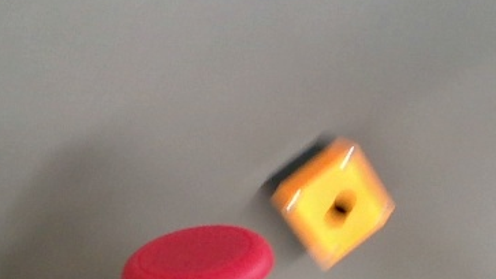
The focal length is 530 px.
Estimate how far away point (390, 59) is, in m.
0.500
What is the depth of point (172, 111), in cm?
45.7
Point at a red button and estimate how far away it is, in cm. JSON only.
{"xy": [196, 272], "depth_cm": 13.2}
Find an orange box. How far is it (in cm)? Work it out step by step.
Pixel: (332, 200)
Endpoints: (305, 163), (364, 238)
Size in pixels = √((364 − 305)² + (238 − 163)²) = 95 px
True size ≈ 8.6 cm
Distance = focal length × true size ÷ size in pixels = 530 × 8.6 ÷ 95 = 48.0 cm
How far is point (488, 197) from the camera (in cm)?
58.8
